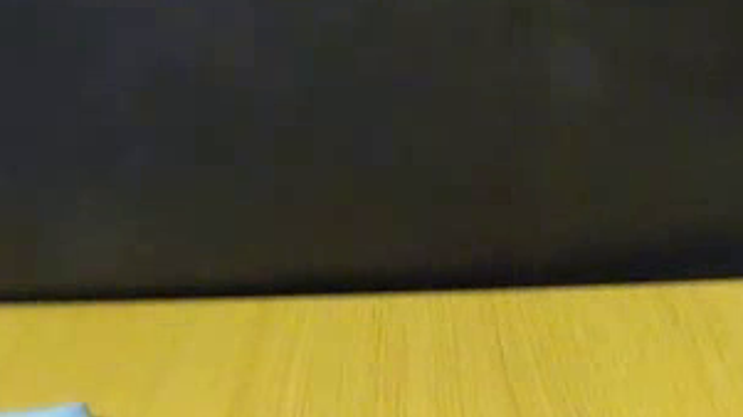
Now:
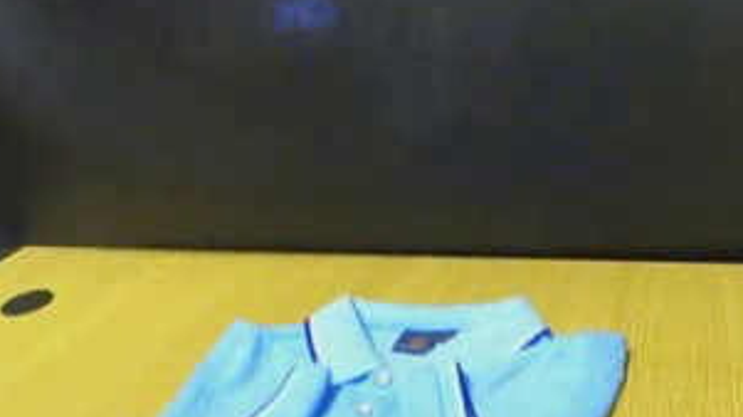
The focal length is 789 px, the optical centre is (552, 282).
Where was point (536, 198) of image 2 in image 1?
[109, 217]
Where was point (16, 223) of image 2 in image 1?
out of view
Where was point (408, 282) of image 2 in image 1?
out of view
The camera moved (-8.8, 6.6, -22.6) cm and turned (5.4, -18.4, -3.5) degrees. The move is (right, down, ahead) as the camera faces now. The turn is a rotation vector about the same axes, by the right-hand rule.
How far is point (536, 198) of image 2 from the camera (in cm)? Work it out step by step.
Same point in image 1: (109, 217)
Lens distortion: too large to triangulate
Depth by eye ~ 63.9 cm
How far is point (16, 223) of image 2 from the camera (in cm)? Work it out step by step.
Same point in image 1: out of view, so can't triangulate
Depth by eye ~ 69.1 cm
